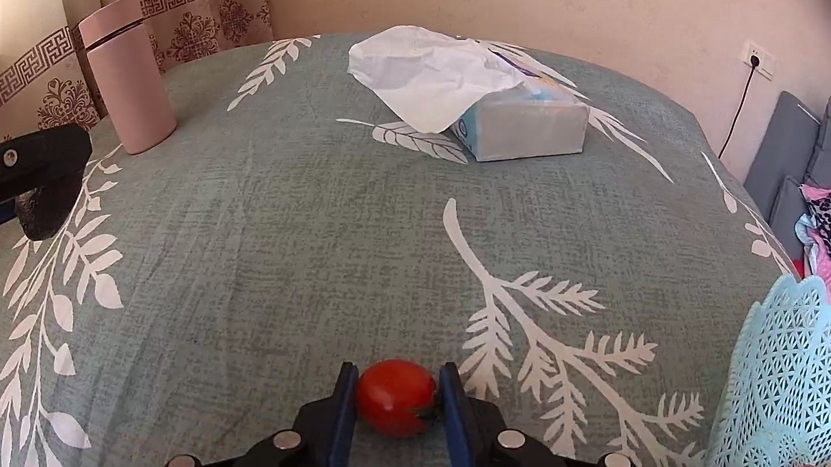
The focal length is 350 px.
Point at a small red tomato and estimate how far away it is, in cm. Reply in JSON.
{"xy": [395, 398], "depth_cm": 10.6}
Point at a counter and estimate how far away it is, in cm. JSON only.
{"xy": [285, 255], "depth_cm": 17.0}
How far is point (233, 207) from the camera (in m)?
0.194
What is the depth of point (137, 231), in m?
0.187
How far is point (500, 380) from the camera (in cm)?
12.8
